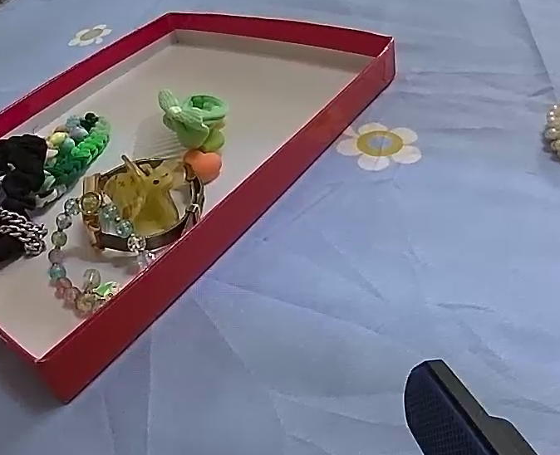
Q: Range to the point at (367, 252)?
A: About 22.2 centimeters.
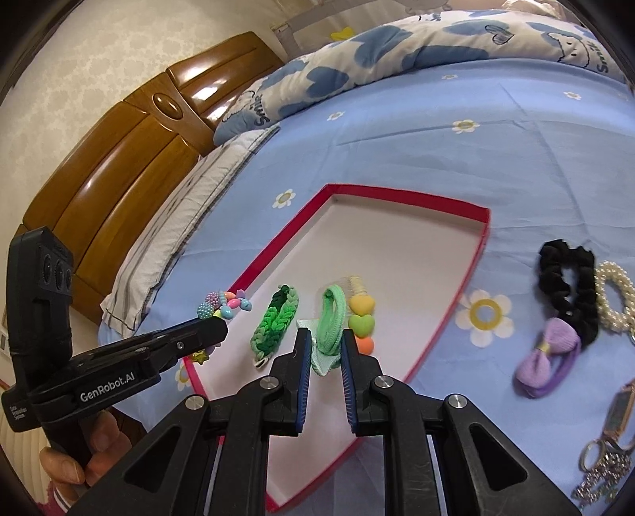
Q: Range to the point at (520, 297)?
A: About 14.0 centimeters.
